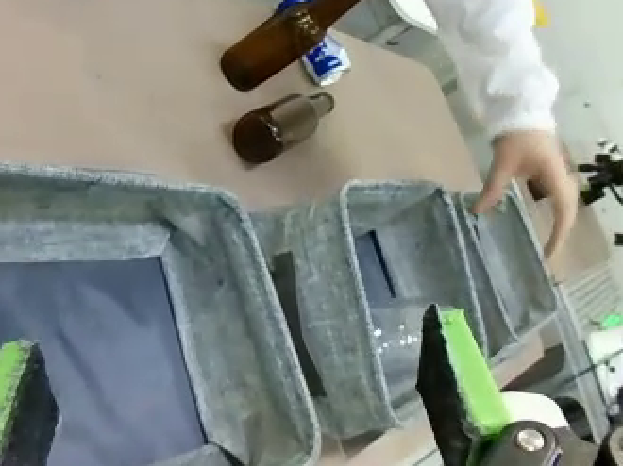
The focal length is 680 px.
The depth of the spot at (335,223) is 56.7 centimetres.
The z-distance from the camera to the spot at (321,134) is 84.4 centimetres.
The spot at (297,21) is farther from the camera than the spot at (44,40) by 15.0 centimetres.
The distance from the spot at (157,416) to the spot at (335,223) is 21.1 centimetres.
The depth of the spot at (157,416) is 48.0 centimetres.
